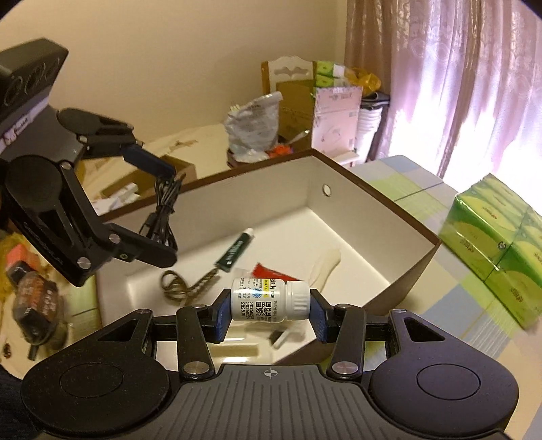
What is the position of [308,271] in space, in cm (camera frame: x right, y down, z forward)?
(5.6, 5.0, 33.4)

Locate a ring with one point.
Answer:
[190,286]

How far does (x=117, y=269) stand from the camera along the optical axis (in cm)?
30.1

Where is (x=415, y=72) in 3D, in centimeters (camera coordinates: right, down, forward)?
(84.1, -91.7, 102.7)

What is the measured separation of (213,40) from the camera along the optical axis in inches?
44.91

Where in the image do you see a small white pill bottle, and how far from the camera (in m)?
[269, 301], 0.118 m

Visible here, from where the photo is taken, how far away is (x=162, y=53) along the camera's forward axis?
42.45 inches

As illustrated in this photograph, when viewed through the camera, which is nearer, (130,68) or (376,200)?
(376,200)

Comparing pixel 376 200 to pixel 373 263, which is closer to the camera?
pixel 376 200

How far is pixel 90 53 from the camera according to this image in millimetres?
864

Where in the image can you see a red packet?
(271, 272)

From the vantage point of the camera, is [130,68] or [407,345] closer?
[407,345]

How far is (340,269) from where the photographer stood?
1.103 feet

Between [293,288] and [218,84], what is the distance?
5.209 ft

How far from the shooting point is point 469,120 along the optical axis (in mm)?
887

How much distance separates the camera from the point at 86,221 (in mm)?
95

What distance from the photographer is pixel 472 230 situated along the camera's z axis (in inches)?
11.87

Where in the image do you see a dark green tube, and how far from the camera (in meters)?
[234,252], 0.351 meters

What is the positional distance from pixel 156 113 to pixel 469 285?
64.53 inches

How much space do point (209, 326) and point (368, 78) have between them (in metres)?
1.560

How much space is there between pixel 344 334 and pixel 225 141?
4.513 ft
